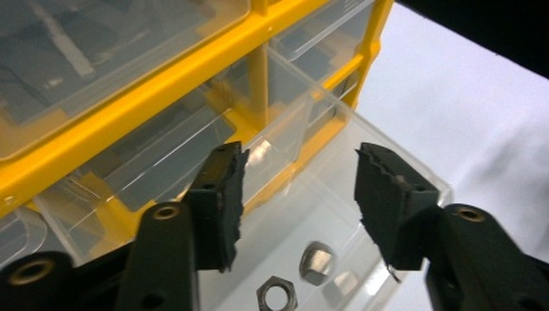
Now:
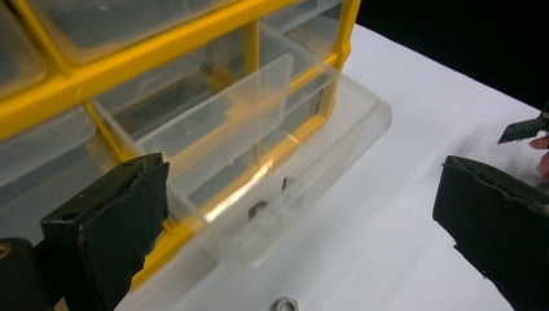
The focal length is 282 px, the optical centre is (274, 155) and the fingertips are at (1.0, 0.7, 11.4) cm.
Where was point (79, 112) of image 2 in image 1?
[16, 221]
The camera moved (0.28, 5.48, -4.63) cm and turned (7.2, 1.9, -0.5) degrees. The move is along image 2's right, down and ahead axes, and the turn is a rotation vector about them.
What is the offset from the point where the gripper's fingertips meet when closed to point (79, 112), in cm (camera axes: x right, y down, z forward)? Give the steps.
Match in image 1: (16, 221)
Lens distortion: small
Corrected for the turn = (16, 221) rotated by (-7.2, -1.9, 0.5) degrees = (-13, 260)
Disparity in y = 260 - 112 = 148 px
Pixels from centre = 260 - 155 = 105 px
Depth = (focal length · move down - pixels from centre · move ahead) / disparity = (282 · 5.48 - 105 · (-4.63)) / 148 = (1545.36 - (-486.15)) / 148 = 2031.51 / 148 = 13.7 cm
Right of the camera = (x - centre x) · depth / focal length = (79 - 274) · 13.7 / 282 = -9.5 cm
Down from the camera = (y - centre y) · depth / focal length = (112 - 155) · 13.7 / 282 = -2.1 cm
Offset = (right, down, depth) - fingertips = (-9.5, -2.1, 13.7) - (1.0, 0.7, 11.4) = (-10.5, -2.8, 2.3) cm
Would the fingertips close on that exact spot? no
